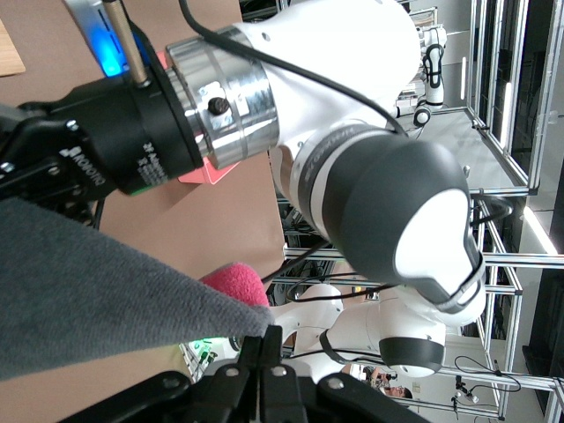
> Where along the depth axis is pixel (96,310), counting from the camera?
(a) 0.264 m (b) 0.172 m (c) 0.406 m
(b) 0.172 m
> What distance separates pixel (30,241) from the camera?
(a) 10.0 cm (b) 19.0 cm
(b) 19.0 cm
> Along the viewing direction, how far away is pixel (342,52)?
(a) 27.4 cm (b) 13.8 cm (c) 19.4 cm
(a) 27.4 cm
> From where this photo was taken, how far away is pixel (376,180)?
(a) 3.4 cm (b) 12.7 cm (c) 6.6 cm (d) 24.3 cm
(d) 24.3 cm
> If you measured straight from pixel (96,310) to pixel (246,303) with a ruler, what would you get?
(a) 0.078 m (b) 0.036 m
(a) 0.078 m
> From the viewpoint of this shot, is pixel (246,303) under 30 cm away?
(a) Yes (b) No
(a) Yes
